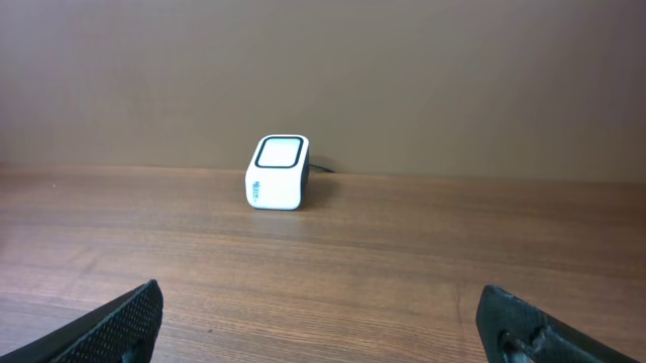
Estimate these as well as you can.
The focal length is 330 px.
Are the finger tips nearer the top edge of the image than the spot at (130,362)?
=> Yes
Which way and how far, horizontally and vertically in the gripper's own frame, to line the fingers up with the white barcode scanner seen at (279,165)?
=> 6.8 cm to the left and 12.5 cm down
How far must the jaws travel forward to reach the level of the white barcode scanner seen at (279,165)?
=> Roughly 41.3 cm
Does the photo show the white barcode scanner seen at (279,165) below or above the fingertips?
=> Above
